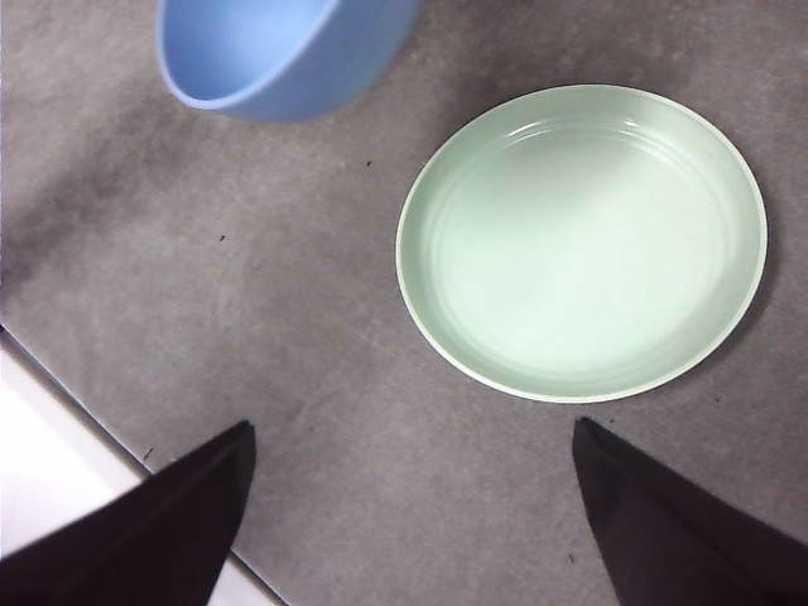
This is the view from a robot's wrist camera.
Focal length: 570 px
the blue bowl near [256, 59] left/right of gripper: Left.
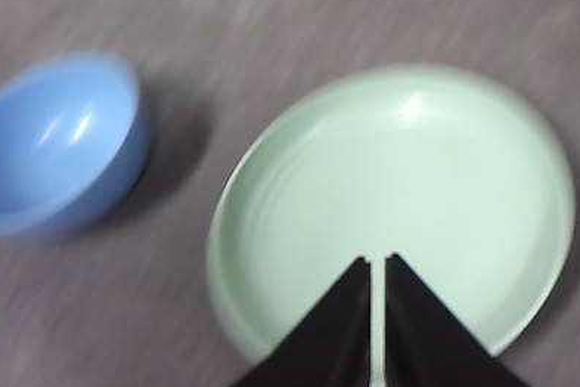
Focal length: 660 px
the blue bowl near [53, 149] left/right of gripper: Left.
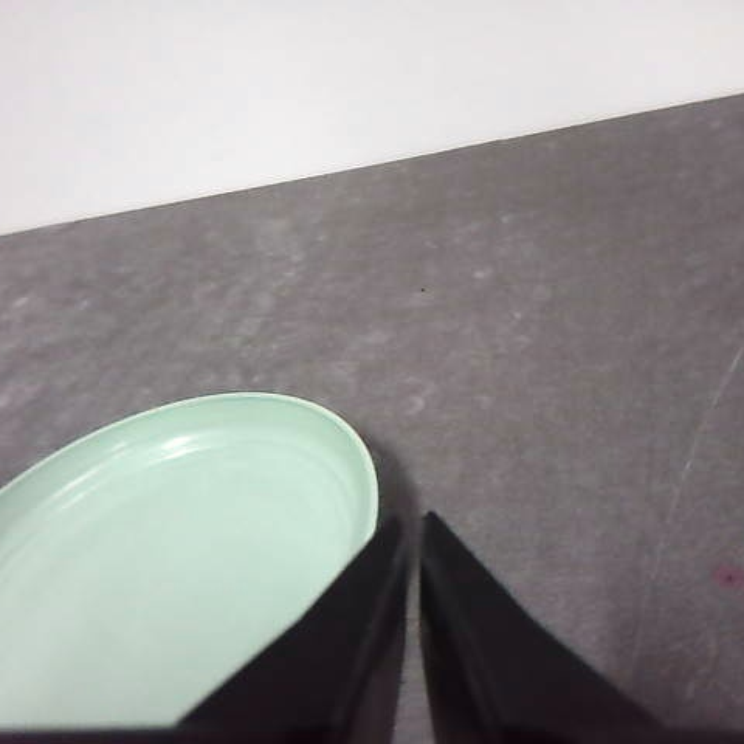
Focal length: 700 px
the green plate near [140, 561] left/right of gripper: Left.
